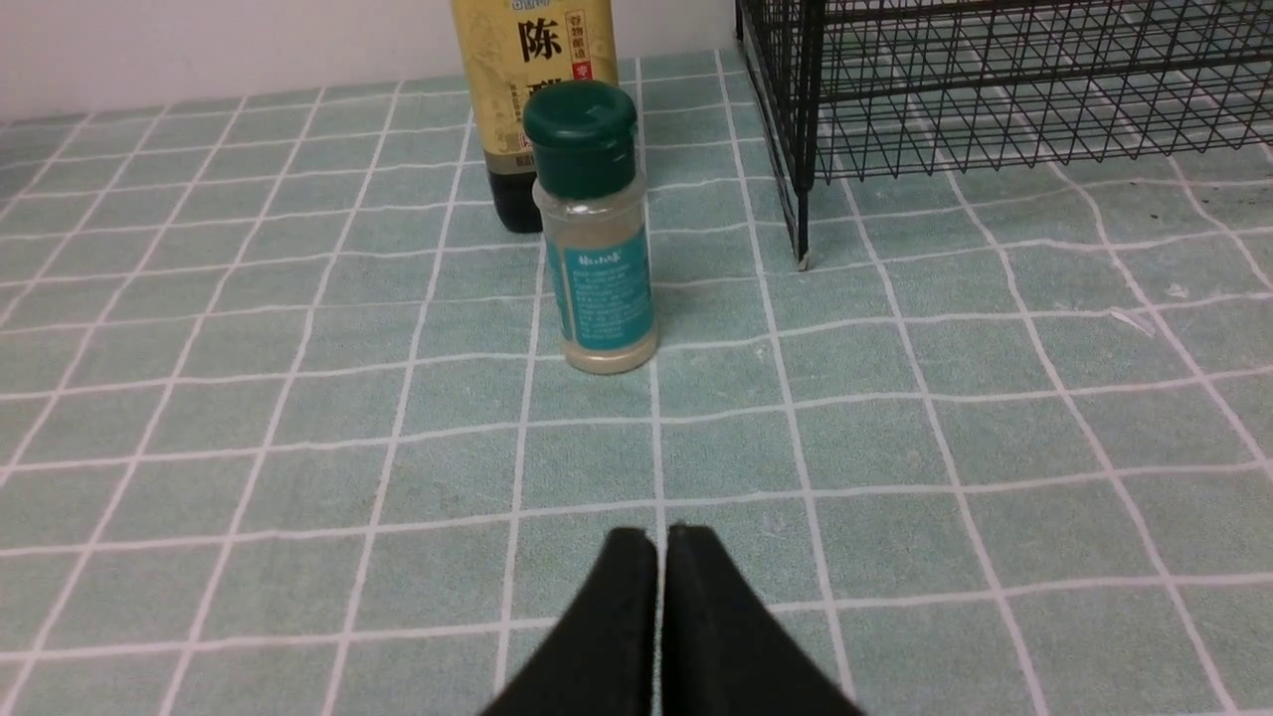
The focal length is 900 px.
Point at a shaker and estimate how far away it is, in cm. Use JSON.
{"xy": [595, 230], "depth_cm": 29.8}
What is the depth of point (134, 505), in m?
0.31
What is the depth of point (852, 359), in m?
0.34
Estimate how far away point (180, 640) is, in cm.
27.3
